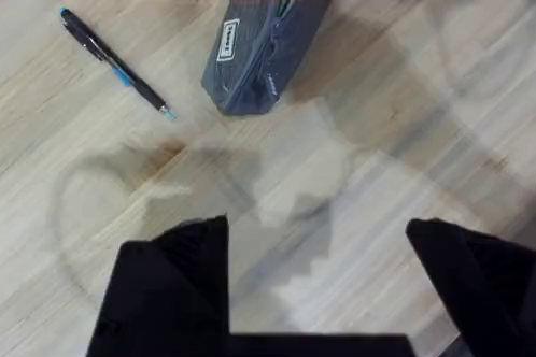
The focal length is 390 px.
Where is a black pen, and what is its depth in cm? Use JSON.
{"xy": [89, 41], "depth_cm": 37.2}
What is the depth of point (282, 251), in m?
0.412
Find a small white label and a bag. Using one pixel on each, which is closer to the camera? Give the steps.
Small white label: pixel (226, 50), depth: about 35.5 cm
Bag: pixel (269, 27), depth: about 31.0 cm
Depths: 31.0 < 35.5
Closer: bag
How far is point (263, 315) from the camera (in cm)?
41.0
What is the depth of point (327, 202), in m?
0.419
